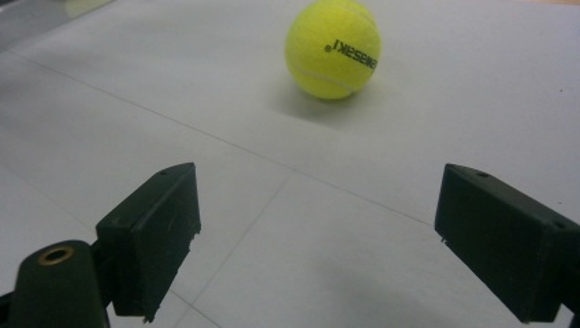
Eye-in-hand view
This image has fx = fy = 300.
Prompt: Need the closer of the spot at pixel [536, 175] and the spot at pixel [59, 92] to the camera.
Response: the spot at pixel [536, 175]

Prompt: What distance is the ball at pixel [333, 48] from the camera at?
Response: 18.1 centimetres

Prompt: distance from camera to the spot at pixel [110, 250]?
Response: 6.3 centimetres

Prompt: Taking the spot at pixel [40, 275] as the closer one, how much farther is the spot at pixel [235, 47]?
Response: 24.1 centimetres

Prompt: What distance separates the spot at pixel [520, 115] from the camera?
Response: 20.0 centimetres

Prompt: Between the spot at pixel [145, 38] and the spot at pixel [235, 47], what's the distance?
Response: 11.1 centimetres

